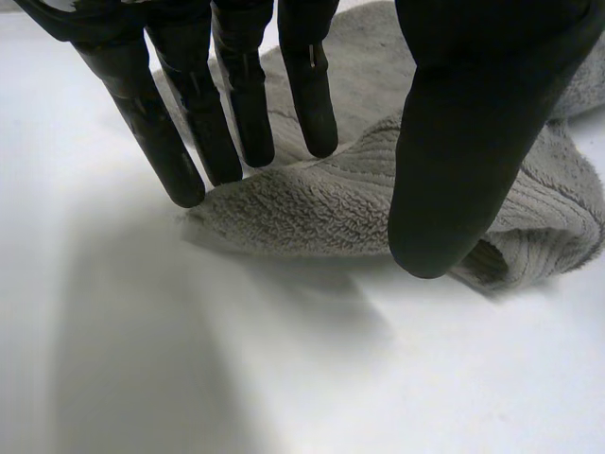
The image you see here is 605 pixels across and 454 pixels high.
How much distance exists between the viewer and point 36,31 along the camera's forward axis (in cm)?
39.8
